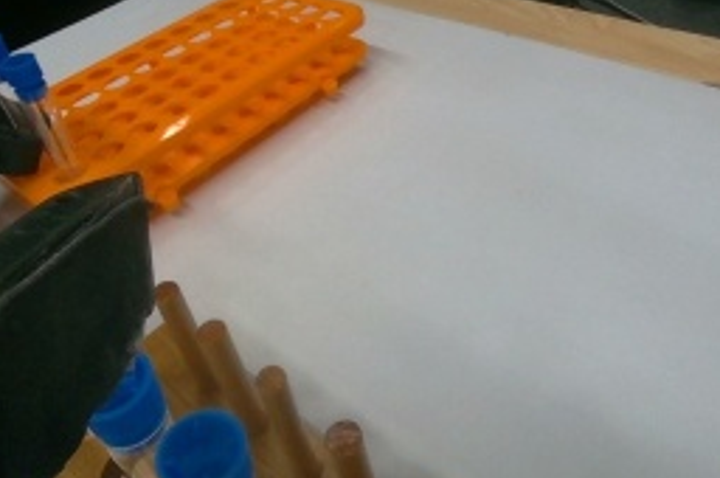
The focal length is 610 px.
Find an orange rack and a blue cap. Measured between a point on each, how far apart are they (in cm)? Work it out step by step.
Orange rack: pixel (167, 108), depth ≈ 36.3 cm
Blue cap: pixel (203, 459), depth ≈ 11.1 cm
Offset across the image ≈ 12.9 cm
Depth offset = 36.3 − 11.1 = 25.2 cm
Distance = √(offset across the image² + depth offset²) = √(12.9² + 25.2²) = 28.3 cm
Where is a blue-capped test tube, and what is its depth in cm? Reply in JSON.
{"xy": [18, 66], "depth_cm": 28.1}
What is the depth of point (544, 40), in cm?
49.5
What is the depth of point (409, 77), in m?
0.441
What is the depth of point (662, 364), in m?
0.244
